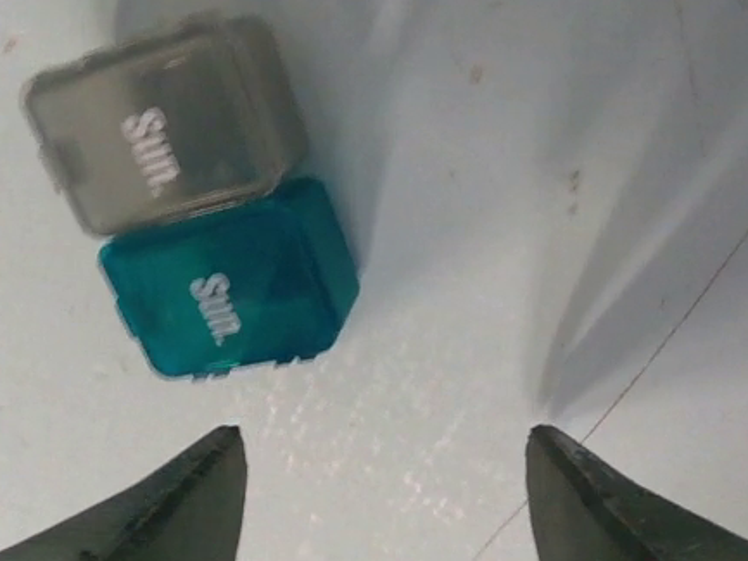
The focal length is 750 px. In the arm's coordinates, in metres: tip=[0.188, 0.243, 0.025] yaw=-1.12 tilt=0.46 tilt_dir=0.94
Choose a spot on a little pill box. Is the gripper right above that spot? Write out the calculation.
Little pill box: pixel (164, 118)
Going straight down, the gripper lands at: (399, 404)
Offset right in the picture ≈ -0.031 m
Offset up in the picture ≈ 0.064 m
Picture right, in the arm's axes = (cos(yaw), sin(yaw)) = (cos(-1.12), sin(-1.12)) = (0.436, -0.900)
Picture up, in the arm's axes = (-sin(yaw), cos(yaw)) = (0.900, 0.436)
Move = offset right · picture right + offset up · picture up = -0.031 · (0.436, -0.900) + 0.064 · (0.900, 0.436) = (0.044, 0.056) m
New position = tip + move = (0.188, 0.243) + (0.044, 0.056) = (0.232, 0.299) m
Distance to move = √(0.044² + 0.056²) = 0.071 m
Lined up (within 0.02 m)? 0.071 ≥ 0.02, so no
